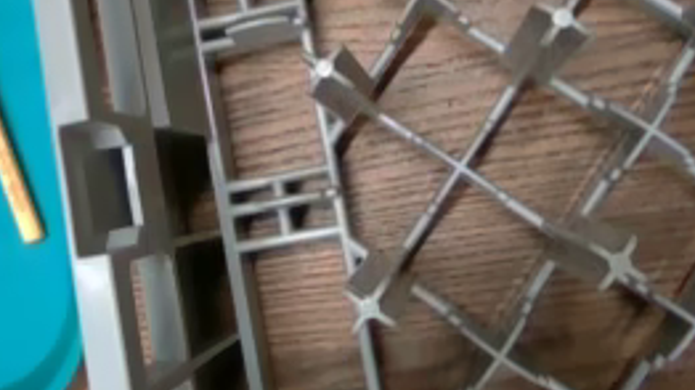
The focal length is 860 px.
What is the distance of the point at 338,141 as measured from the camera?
0.277 metres

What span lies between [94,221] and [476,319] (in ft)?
0.435

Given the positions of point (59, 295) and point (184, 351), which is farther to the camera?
point (59, 295)

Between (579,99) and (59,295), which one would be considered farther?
(59,295)

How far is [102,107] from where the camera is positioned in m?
0.192

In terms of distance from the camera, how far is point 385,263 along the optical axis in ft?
0.845

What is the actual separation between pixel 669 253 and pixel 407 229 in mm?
79

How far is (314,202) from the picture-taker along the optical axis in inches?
10.63

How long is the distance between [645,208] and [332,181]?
0.312ft

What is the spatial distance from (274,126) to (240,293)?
5.5 centimetres

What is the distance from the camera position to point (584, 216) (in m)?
0.246

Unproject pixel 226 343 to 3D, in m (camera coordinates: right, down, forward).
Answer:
(-0.034, 0.040, 0.243)

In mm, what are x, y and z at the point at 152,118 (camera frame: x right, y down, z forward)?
(-51, -20, 222)

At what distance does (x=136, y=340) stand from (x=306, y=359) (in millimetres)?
97

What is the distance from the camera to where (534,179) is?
272 mm

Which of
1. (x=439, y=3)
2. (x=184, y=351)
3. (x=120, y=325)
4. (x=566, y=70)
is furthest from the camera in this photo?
(x=566, y=70)

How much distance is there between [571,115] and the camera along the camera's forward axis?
0.271 meters

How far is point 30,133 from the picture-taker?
28.8 cm

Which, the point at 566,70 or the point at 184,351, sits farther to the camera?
the point at 566,70

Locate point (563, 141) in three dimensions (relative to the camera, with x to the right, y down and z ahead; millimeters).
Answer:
(66, -17, 271)

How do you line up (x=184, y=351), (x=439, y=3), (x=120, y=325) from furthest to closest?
1. (x=439, y=3)
2. (x=184, y=351)
3. (x=120, y=325)

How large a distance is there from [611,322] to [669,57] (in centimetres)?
8.3

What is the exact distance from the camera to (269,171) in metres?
0.279
